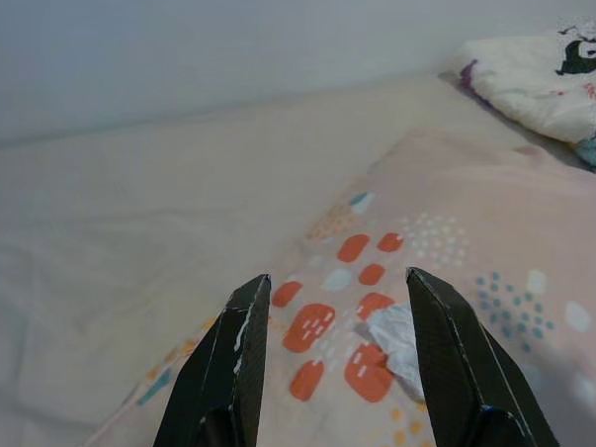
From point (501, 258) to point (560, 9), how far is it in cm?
87.5

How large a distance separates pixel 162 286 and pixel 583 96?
2.539ft

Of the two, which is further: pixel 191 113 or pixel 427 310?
pixel 191 113

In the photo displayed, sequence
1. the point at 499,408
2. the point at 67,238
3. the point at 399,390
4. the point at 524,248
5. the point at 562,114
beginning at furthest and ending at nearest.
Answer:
the point at 562,114, the point at 67,238, the point at 524,248, the point at 399,390, the point at 499,408

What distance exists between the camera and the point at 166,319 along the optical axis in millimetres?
470

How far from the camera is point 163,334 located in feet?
1.496

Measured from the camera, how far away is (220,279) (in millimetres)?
510

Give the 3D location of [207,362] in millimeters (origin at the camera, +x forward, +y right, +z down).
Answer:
(79, -18, 27)

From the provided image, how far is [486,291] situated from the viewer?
0.305 meters

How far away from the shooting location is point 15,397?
407 millimetres

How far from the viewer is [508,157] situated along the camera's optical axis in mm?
427

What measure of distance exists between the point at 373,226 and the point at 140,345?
0.286 metres

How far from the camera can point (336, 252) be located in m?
0.365

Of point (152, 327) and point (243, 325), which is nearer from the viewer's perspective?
point (243, 325)

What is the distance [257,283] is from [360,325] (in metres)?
0.200

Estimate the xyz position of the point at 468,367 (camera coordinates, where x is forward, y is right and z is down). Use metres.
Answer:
(0.074, 0.032, 0.027)

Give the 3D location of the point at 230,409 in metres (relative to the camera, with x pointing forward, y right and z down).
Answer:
(0.069, -0.011, 0.032)

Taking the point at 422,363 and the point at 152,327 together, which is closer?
the point at 422,363

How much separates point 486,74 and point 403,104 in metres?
0.176

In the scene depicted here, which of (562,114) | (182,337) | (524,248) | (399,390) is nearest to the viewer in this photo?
(399,390)

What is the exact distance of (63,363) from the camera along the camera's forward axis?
433 millimetres

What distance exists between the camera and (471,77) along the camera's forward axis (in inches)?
32.51

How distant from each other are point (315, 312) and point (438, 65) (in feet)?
2.561
